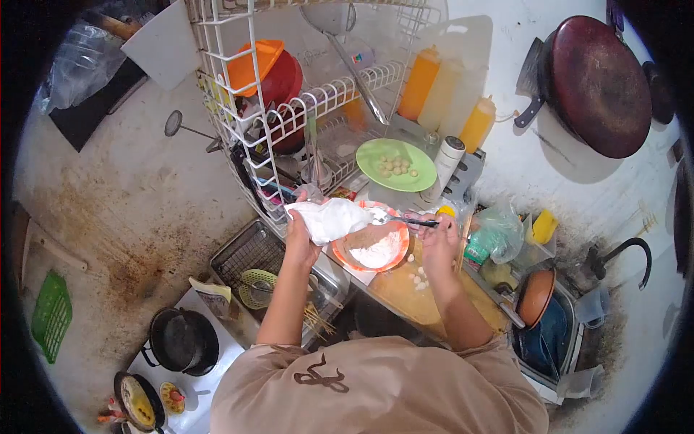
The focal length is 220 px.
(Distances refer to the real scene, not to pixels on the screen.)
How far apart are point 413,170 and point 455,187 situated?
0.711 ft

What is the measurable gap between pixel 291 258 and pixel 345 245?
0.620 ft

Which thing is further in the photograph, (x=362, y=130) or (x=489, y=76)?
(x=362, y=130)

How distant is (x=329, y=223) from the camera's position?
1.314 feet

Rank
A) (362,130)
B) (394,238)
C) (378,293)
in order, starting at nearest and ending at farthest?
(378,293), (394,238), (362,130)

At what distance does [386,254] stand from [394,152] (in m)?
0.269

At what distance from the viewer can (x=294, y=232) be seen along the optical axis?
0.401 meters

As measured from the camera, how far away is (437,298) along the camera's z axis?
1.220ft

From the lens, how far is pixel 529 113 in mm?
361

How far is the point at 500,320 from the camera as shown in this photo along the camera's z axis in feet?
1.529

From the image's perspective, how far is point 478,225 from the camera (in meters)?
0.581

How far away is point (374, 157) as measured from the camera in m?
0.543

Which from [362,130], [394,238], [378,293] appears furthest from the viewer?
[362,130]

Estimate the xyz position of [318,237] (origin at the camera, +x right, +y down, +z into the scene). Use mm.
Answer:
(-60, 26, 398)

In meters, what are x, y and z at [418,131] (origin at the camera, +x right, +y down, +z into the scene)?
(0.197, -0.269, 0.596)

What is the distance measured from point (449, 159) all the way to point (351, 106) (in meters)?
0.396

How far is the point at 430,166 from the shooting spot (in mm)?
521

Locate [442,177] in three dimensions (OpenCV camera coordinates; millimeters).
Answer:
(252, -126, 573)

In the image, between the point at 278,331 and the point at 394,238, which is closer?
the point at 278,331

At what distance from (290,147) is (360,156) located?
18.6cm

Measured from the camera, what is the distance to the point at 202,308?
56.3 centimetres

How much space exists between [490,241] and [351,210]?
1.337 ft
